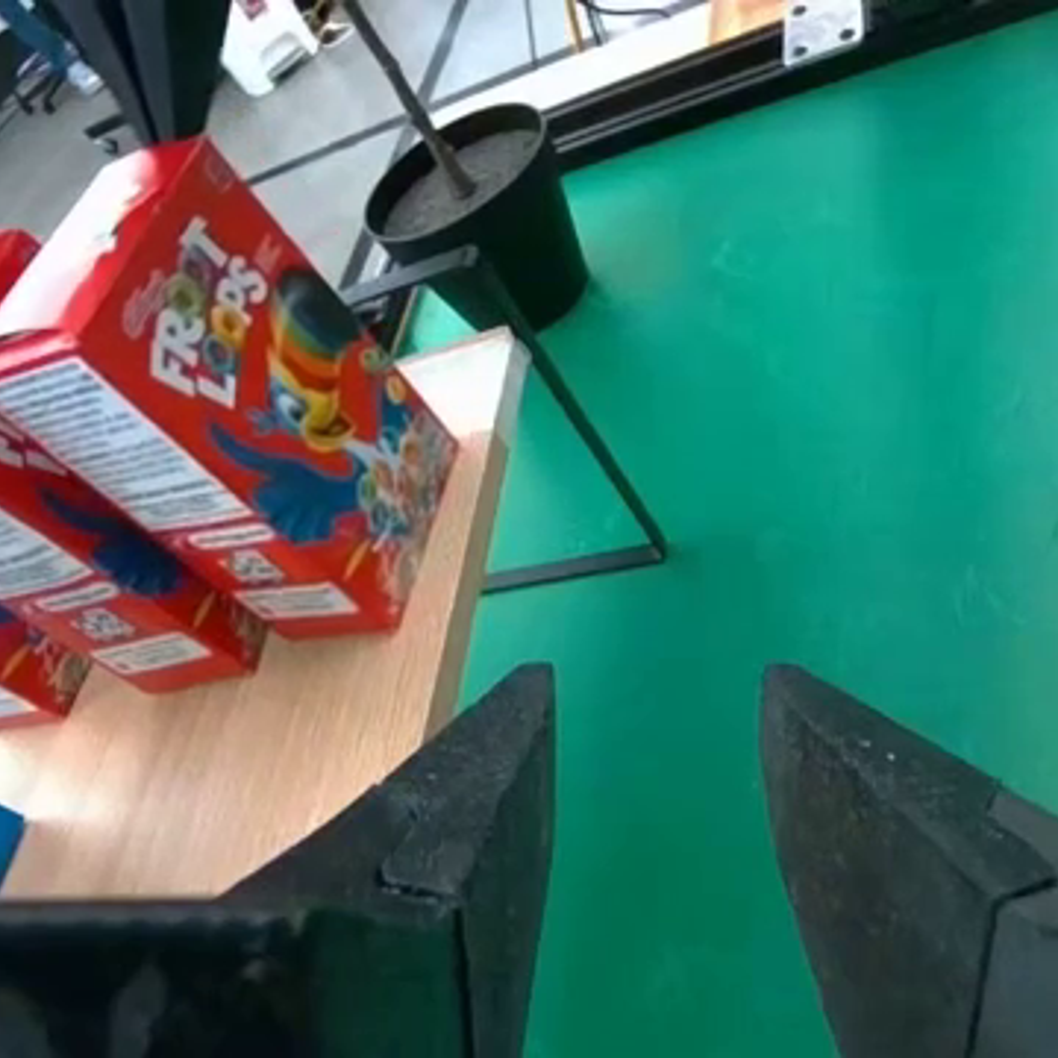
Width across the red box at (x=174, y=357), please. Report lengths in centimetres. 8.1 cm.
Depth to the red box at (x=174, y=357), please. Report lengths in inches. 8.4 in.
